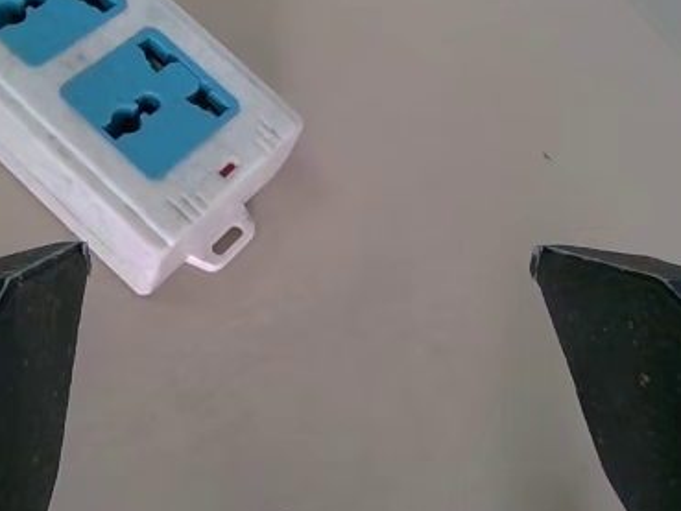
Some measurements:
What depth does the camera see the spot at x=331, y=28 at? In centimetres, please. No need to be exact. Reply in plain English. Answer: I'd say 25 cm.
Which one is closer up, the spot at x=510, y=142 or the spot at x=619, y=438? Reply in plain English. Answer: That's the spot at x=619, y=438.
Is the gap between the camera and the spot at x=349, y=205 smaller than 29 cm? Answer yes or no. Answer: Yes
